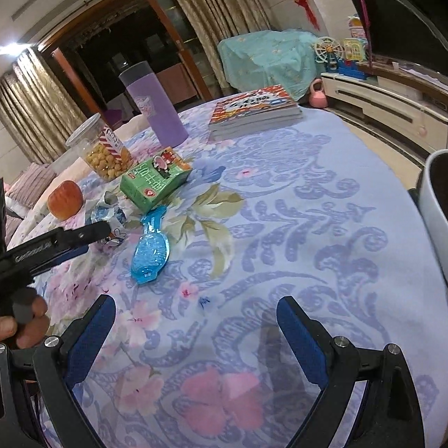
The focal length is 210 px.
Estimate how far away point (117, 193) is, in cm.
38.7
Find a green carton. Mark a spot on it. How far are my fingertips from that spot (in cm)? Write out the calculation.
Where the fingertips would meet: pixel (196, 296), depth ≈ 12.9 cm
Green carton: pixel (158, 176), depth ≈ 25.3 cm
Ahead = object depth − fingertip depth = 25.3 − 12.9 = 12.4 cm
Right of the fingertips ≈ -4.6 cm
Down from the fingertips ≈ -11.1 cm
Straight-line distance = √(ahead² + right² + down²) = √(12.4² + (-4.6)² + (-11.1)²) = 17.3 cm
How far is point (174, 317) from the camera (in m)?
0.155
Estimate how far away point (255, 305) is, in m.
0.134
